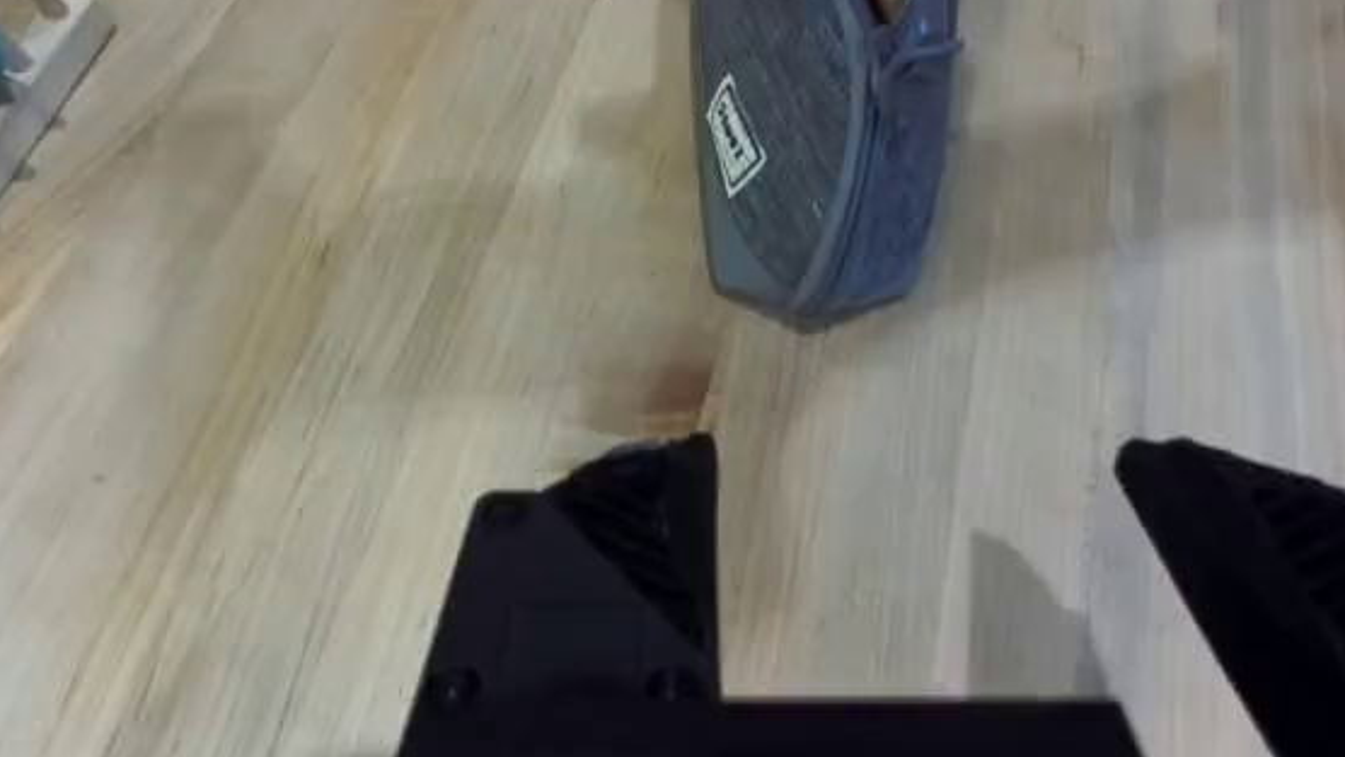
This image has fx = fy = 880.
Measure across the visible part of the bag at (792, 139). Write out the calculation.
Actual span: about 8.7 cm
Endpoints: (697, 139), (947, 139)
Span in the image = 947 - 697 = 250 px
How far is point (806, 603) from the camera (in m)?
0.28
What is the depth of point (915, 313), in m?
0.33
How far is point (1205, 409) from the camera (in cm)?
32.4
